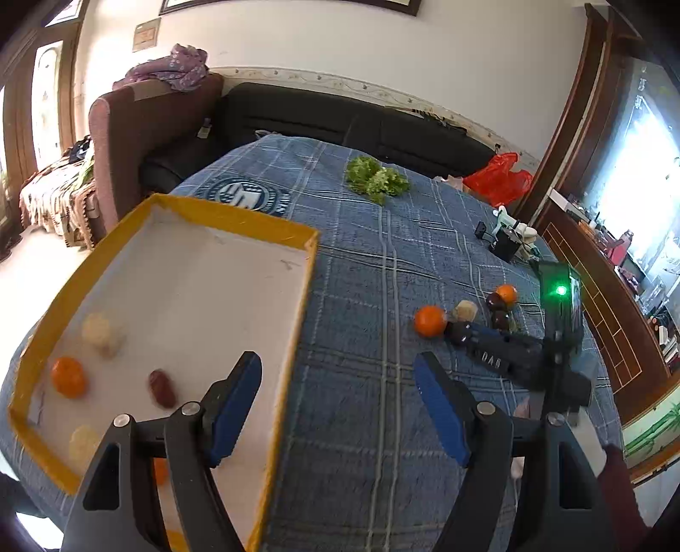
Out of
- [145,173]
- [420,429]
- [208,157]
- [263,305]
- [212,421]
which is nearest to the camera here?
[212,421]

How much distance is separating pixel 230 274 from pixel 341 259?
13.7 centimetres

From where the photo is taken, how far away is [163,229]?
269 millimetres

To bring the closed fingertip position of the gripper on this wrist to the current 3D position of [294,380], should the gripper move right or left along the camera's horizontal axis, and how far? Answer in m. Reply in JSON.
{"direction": "left", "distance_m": 0.037}

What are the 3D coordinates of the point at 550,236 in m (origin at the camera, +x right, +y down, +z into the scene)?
(1.158, -0.269, 1.068)

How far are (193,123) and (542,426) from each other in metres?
1.726

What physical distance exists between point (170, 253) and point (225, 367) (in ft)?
0.510

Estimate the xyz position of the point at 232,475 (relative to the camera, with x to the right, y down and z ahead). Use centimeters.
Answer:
(-7.4, 13.2, 13.5)

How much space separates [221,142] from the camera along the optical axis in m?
1.292

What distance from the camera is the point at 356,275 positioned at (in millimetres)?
316

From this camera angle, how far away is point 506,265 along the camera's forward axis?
40.9 cm

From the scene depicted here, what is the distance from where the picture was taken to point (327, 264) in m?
0.317

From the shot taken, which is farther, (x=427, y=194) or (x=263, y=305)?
(x=427, y=194)

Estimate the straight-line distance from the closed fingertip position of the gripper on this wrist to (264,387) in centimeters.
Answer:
9.7

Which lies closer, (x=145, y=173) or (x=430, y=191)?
(x=430, y=191)

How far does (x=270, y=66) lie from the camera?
121.3 centimetres

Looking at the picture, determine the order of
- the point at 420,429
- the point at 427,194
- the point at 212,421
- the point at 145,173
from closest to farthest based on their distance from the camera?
the point at 212,421
the point at 420,429
the point at 427,194
the point at 145,173

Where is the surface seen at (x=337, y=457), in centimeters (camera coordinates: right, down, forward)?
(-0.1, 13.0, 16.7)

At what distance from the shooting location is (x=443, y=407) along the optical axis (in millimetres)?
80

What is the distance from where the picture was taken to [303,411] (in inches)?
7.42

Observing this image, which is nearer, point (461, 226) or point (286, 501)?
point (286, 501)

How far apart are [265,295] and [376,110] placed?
1441 millimetres

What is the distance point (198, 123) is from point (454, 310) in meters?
1.642

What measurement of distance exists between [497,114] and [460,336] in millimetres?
1824

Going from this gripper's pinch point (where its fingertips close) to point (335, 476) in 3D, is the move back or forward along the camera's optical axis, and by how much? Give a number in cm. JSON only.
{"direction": "forward", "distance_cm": 2.5}

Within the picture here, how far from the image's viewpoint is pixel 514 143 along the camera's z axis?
133.4 cm

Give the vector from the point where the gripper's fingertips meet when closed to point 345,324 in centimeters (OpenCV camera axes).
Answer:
(0.7, 0.4, 13.1)
